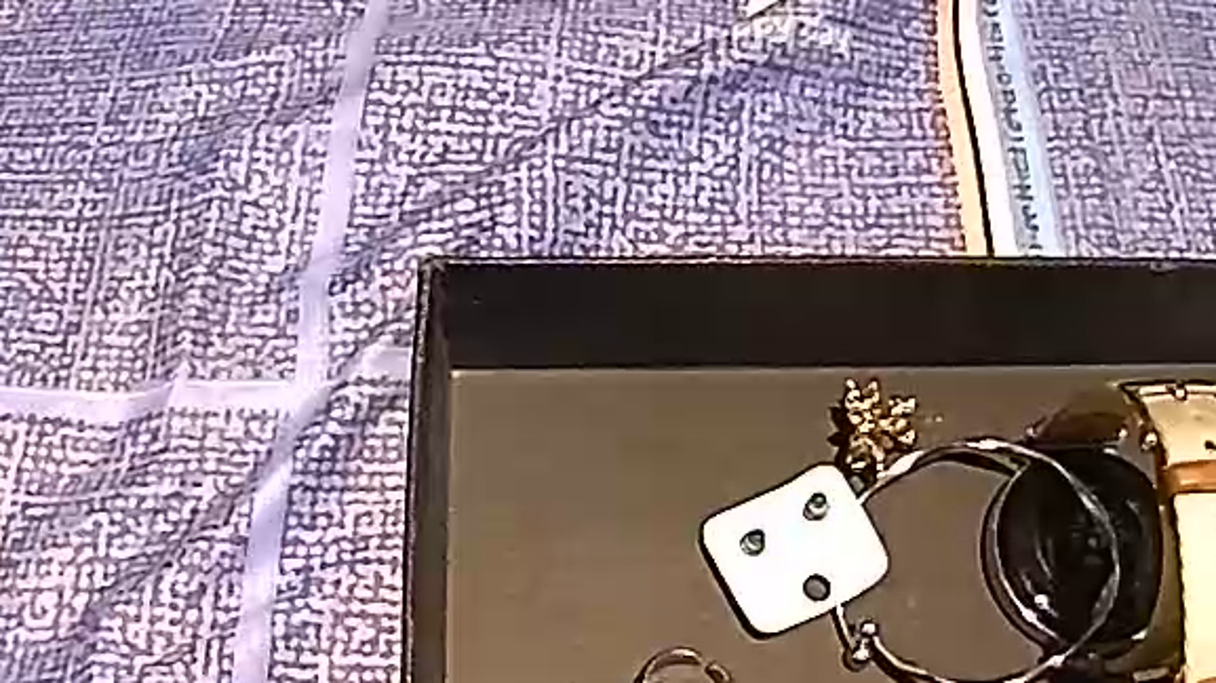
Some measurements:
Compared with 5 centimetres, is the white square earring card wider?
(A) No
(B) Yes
(A)
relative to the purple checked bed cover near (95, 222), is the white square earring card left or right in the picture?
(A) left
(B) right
(B)
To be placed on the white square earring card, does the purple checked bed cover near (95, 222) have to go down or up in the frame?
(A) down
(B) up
(A)
